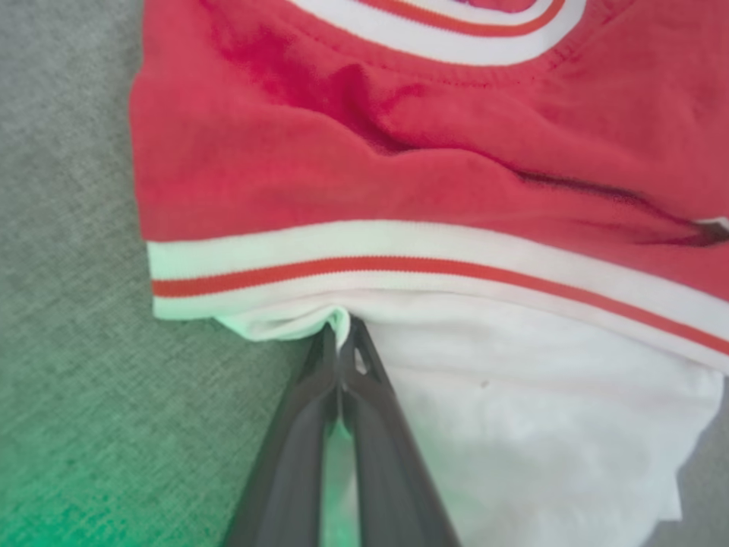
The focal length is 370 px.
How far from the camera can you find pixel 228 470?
7.8cm

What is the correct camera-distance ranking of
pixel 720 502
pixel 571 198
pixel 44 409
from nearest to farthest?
pixel 44 409 → pixel 571 198 → pixel 720 502

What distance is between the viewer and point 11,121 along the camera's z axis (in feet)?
0.22

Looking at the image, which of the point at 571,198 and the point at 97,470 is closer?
the point at 97,470

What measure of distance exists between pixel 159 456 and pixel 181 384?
15 millimetres

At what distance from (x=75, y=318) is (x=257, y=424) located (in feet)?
0.14

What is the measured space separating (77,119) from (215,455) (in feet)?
0.25

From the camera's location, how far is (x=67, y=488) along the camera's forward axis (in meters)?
0.07

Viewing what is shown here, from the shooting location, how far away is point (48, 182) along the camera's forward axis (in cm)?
6.9

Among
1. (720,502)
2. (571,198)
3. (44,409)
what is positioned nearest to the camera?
(44,409)

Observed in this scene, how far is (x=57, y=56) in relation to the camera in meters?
0.07

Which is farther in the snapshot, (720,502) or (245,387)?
(720,502)

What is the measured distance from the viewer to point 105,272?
7.2 cm

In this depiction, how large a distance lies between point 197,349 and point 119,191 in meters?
0.04

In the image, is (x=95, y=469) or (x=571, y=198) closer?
(x=95, y=469)

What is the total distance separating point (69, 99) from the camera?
0.07 meters

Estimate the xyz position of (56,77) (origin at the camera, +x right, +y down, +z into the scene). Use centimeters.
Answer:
(-6.4, -4.1, 7.0)

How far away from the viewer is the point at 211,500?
77 mm

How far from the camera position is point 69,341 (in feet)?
0.23

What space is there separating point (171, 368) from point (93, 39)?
7.3cm

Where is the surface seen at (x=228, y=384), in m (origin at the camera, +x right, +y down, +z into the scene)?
(-0.030, 0.024, 0.080)

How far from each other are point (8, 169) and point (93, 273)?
1.03 inches

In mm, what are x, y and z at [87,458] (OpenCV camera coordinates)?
(-54, 36, 69)
